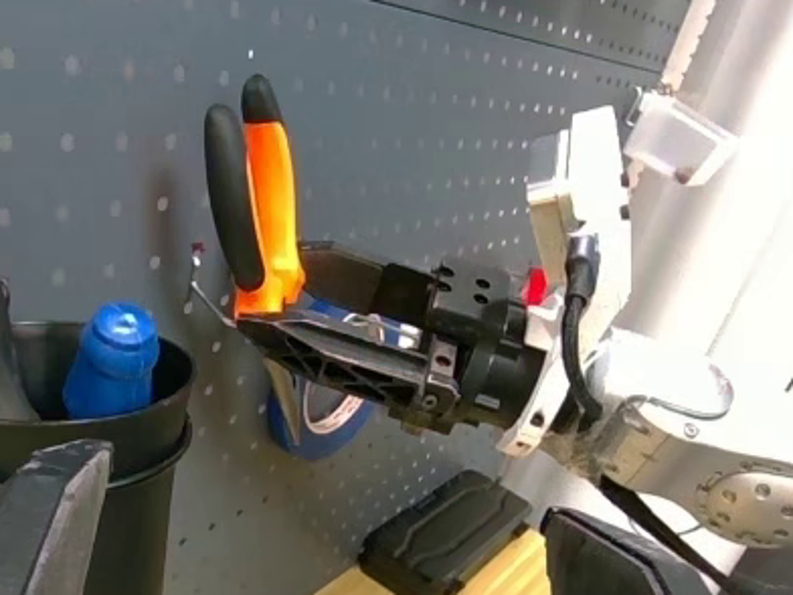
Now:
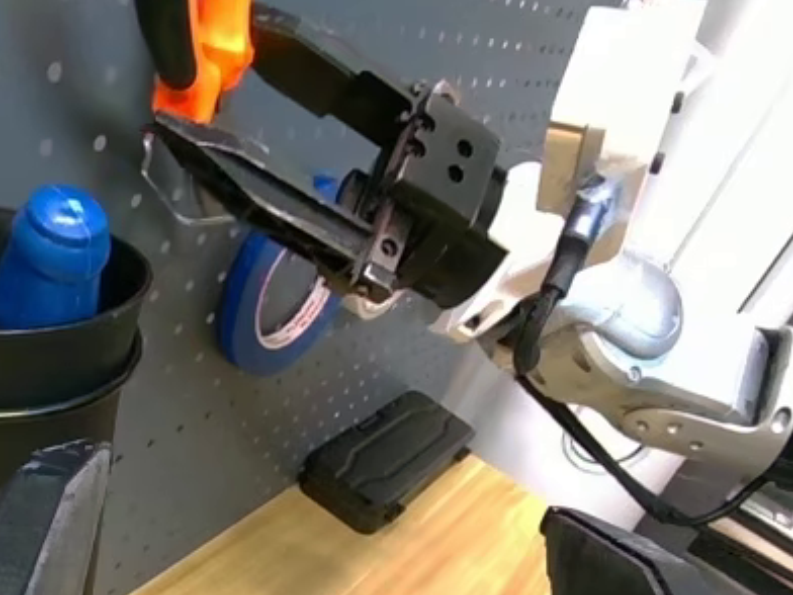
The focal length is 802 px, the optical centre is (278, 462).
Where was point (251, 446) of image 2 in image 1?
[309, 527]
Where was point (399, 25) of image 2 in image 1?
[422, 139]
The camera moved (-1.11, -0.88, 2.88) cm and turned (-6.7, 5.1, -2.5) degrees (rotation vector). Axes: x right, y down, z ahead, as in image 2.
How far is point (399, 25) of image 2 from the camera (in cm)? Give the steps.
Same point in image 1: (422, 139)
Lens distortion: small
Without the rotation = (422, 139) rotated by (6.7, -5.1, 2.5) degrees = (372, 35)
Disparity in x = 372 − 399 = -27 px
Pixels from centre = 372 − 278 = 94 px
Depth = (focal length × move right − pixels from centre × move ahead) ÷ disparity = (802 × (-1.11) − 94 × 2.88) ÷ (-27) = (-890.22 − 270.72) ÷ (-27) = -1160.94 ÷ (-27) = 43.0 cm
